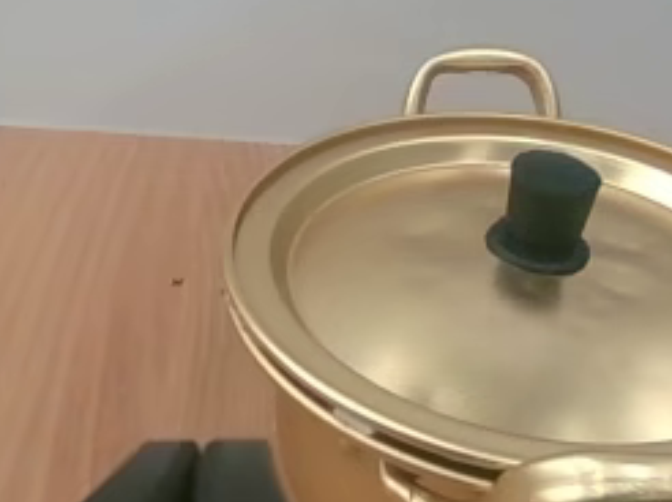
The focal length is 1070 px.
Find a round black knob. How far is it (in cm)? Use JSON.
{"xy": [539, 235], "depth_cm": 27.6}
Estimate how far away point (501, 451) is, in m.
0.22
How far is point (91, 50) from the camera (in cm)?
47.1
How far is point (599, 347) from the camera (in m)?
0.26
